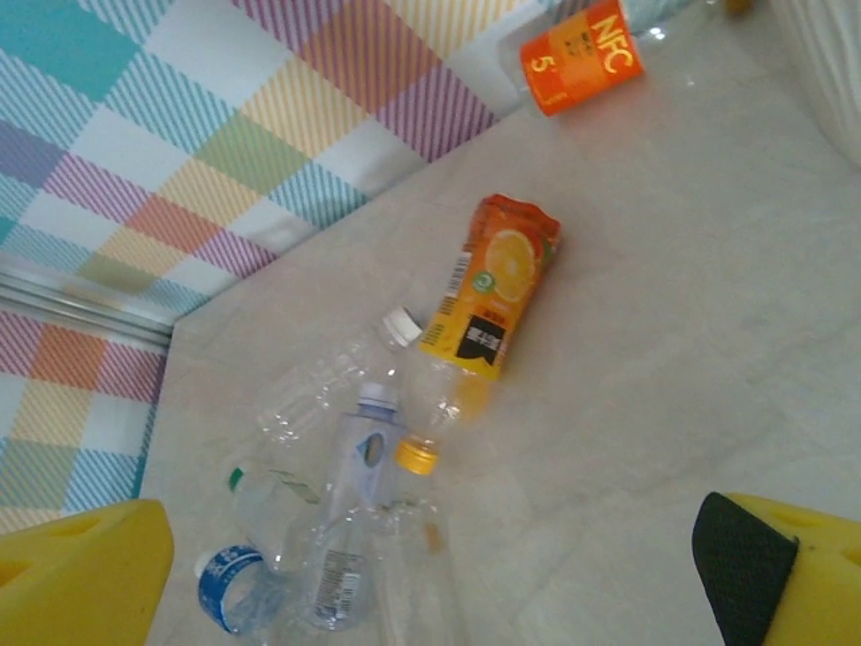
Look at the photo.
How far do I shift left or right to line up with the labelled bottle at pixel [614, 41] (cm)? Spell it out.
=> Right by thirteen centimetres.
By how much should the gripper move forward to bring its tips level with the labelled bottle at pixel [614, 41] (cm)? Spell it out.
=> Thirty-four centimetres.
I want to point straight at the labelled bottle at pixel [614, 41]. In my camera view, up or down?
=> Up.
